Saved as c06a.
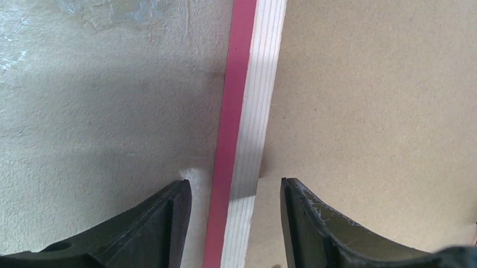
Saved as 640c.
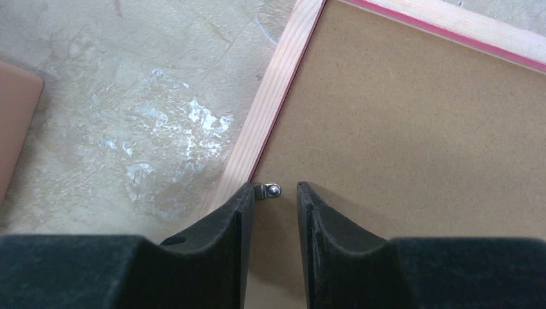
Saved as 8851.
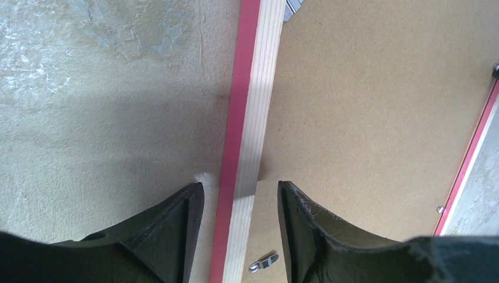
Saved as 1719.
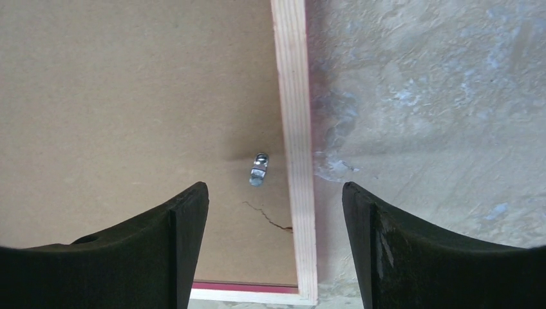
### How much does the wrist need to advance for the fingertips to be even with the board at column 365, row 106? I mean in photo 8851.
7 cm

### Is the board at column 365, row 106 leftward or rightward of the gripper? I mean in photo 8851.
right

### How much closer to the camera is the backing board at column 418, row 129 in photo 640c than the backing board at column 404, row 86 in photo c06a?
4 cm

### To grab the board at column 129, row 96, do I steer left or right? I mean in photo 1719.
left

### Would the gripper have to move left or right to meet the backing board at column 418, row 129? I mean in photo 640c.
right

